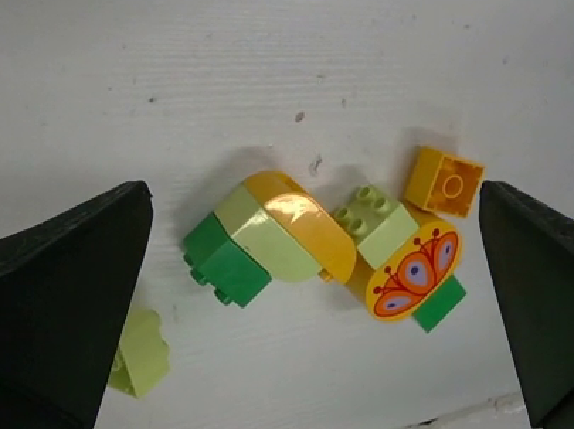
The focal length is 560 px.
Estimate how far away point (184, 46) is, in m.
0.243
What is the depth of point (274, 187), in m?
0.255
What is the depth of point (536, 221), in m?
0.110
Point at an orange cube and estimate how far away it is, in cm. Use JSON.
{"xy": [445, 179], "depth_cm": 29.7}
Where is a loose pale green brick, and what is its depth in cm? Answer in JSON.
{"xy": [141, 351], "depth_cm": 23.5}
